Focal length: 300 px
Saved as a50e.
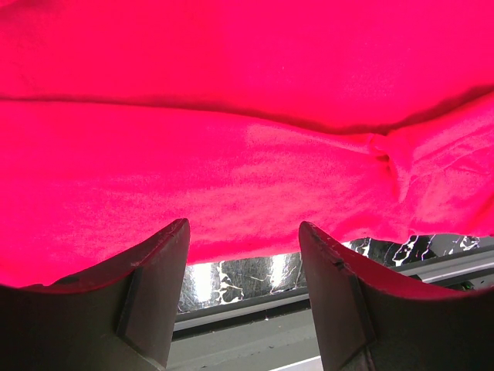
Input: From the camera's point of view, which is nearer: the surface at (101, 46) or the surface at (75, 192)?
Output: The surface at (101, 46).
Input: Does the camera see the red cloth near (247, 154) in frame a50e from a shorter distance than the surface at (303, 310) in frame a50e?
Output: Yes.
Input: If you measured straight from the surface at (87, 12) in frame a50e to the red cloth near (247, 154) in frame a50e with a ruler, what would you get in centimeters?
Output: ~11.8 cm.
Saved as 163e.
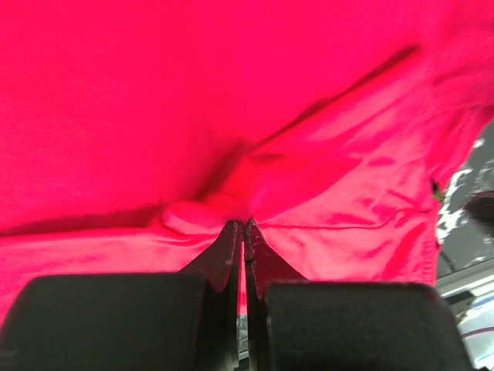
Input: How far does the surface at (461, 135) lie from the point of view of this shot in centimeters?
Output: ~21.6 cm.
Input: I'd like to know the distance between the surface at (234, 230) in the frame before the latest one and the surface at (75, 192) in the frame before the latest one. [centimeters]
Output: ~11.8 cm.
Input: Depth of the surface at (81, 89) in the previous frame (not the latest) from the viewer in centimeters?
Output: ~15.9 cm.
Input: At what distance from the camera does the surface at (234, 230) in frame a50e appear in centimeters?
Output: ~24.6 cm.
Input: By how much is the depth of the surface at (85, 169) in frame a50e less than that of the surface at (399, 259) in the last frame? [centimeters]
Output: 7.6 cm.
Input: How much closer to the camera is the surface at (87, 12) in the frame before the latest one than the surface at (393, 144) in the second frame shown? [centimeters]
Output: 5.5 cm.
